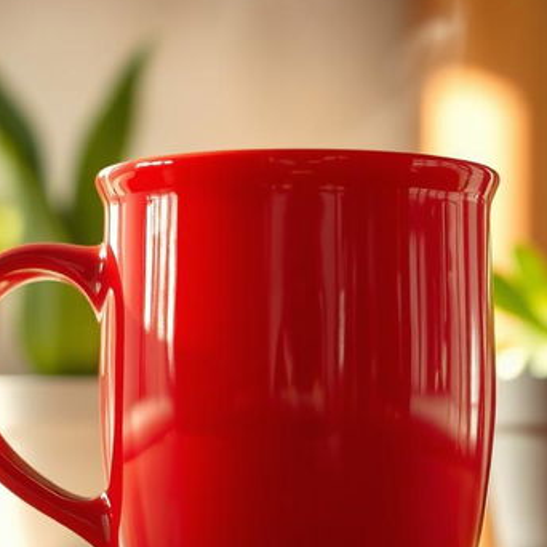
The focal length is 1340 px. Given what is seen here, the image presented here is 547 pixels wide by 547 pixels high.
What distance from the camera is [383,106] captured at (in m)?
2.35

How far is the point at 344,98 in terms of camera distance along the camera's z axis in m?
2.35

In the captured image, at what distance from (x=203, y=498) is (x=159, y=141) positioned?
78.9 inches

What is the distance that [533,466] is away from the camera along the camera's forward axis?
26.2 inches

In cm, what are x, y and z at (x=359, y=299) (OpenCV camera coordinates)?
(2, 1, 38)

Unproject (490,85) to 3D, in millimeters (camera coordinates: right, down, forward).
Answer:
(308, -267, 1896)

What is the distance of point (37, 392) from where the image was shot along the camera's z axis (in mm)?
645

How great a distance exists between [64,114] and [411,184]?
2000 millimetres

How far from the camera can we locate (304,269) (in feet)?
1.26

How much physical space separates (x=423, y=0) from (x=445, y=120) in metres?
0.31

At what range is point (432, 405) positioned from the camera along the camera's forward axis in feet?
1.28

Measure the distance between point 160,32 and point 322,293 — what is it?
6.63ft

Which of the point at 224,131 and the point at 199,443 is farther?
the point at 224,131

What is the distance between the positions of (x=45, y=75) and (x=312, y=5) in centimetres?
48

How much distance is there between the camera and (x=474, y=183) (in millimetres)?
414

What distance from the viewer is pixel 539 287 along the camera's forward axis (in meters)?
0.68

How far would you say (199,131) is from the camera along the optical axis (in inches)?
92.4

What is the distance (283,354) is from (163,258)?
0.16 feet

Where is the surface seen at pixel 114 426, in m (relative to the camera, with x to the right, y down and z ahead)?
(-0.05, 0.05, 0.41)

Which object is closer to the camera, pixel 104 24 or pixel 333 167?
pixel 333 167
